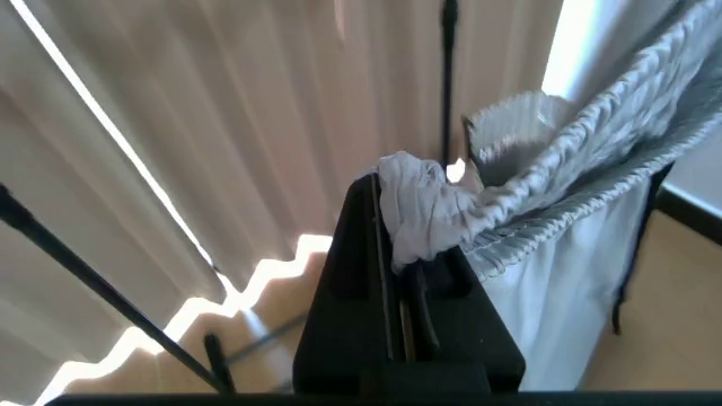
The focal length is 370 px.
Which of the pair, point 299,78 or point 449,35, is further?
point 299,78

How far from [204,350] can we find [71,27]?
861mm

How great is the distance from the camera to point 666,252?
1.094m

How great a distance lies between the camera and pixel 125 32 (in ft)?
2.150

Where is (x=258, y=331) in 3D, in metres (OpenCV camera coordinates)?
(-0.293, 0.395, 1.096)

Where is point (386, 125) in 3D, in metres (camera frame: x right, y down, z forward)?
(0.091, -0.224, 1.094)

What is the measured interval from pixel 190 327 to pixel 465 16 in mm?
1234

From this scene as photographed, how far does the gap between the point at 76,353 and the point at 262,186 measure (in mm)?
712

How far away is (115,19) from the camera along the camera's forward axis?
0.638 m

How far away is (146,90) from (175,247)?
0.420 metres

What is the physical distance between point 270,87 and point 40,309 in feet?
2.547

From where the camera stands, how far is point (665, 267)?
1059mm

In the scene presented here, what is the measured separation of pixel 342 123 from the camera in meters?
1.010

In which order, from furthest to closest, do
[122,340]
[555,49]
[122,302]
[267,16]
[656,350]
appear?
[555,49], [122,340], [656,350], [267,16], [122,302]

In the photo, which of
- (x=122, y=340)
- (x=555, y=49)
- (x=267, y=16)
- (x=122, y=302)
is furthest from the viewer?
(x=555, y=49)

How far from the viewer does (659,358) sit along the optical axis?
898 mm

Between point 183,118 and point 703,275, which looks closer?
point 183,118

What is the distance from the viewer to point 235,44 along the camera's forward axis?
2.478 feet

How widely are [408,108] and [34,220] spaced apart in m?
0.908

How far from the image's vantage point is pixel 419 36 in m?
0.972

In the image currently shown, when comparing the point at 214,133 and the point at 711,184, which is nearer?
the point at 214,133

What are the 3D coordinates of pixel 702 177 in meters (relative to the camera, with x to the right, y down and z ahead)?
(1.062, -0.068, 1.099)

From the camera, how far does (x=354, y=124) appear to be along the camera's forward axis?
3.387 feet
